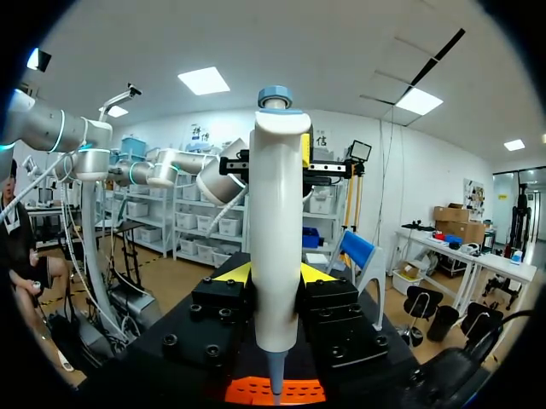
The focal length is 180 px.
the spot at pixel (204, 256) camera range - 91.5 in
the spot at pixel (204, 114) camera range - 113.8 in
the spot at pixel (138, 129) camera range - 120.9 in
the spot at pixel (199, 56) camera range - 56.1 in
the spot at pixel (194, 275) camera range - 79.5 in
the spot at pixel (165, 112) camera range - 109.4 in
